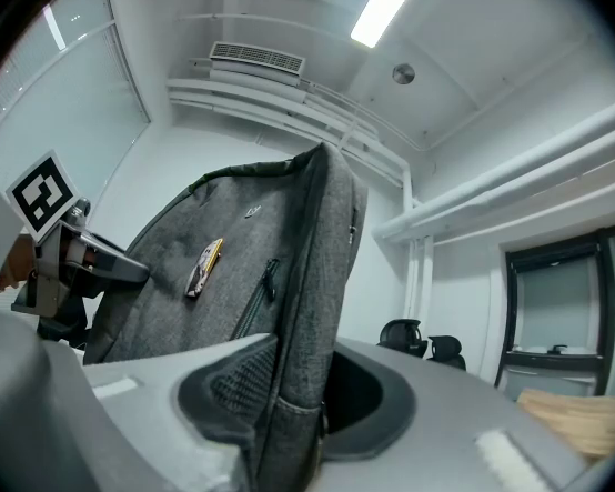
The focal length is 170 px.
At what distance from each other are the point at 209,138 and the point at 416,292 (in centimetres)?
275.3

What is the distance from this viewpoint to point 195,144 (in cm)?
147.6

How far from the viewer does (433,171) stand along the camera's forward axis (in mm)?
1588

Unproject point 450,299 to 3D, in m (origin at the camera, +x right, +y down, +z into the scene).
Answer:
(1.286, 0.466, 1.212)

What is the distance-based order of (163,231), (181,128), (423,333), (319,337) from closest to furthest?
1. (319,337)
2. (163,231)
3. (423,333)
4. (181,128)

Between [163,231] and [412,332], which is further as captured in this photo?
[412,332]

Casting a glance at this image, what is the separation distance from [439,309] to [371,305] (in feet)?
2.255

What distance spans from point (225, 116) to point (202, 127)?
0.327 metres

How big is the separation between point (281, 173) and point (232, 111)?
193.4cm

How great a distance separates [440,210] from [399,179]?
89.2 centimetres

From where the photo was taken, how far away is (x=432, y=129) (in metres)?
1.600

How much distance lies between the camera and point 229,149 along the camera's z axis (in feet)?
5.184

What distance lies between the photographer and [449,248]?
139.6 centimetres

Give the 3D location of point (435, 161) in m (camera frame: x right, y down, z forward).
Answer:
(1.498, -0.988, 1.583)

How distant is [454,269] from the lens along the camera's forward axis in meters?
1.277

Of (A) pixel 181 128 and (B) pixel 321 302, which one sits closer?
(B) pixel 321 302

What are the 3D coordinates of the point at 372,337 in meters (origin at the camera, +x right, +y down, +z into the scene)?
(0.720, 0.992, 1.637)

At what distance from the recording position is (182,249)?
0.173 meters

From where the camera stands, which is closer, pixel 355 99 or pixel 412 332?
pixel 412 332

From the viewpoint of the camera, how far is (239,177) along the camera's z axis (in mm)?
230

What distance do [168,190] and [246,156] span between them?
2.915 feet

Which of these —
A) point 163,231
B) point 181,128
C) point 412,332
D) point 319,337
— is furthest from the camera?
point 181,128

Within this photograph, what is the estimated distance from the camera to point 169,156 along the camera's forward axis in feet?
4.470
